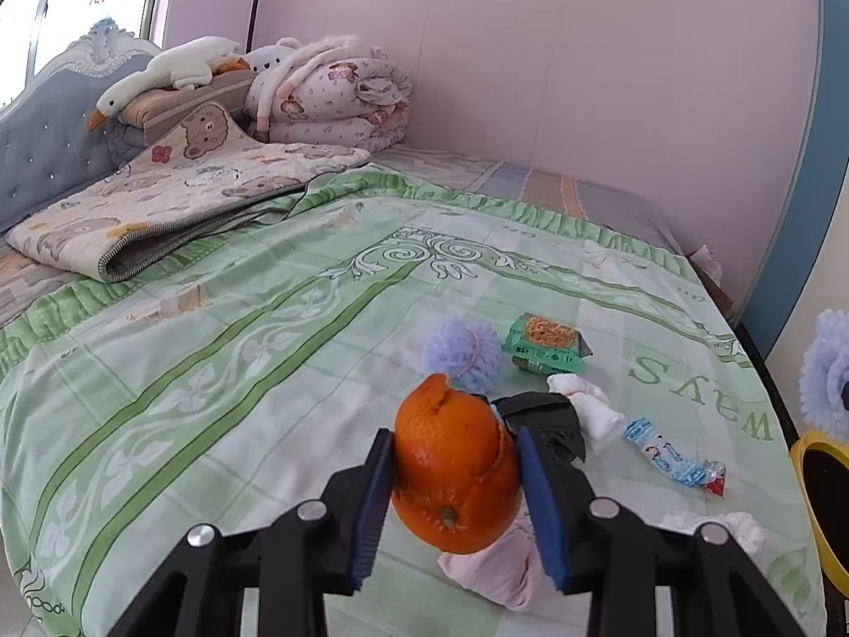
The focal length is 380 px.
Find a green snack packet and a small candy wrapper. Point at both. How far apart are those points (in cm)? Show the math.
Green snack packet: pixel (543, 345), depth ≈ 34.1 cm
Small candy wrapper: pixel (687, 471), depth ≈ 25.4 cm
Offset across the image ≈ 14.8 cm
Depth offset = 34.1 − 25.4 = 8.7 cm
Total distance = √(offset across the image² + depth offset²) = √(14.8² + 8.7²) = 17.2 cm
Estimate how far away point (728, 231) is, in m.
1.34
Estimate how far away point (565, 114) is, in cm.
136.0
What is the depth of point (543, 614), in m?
0.17
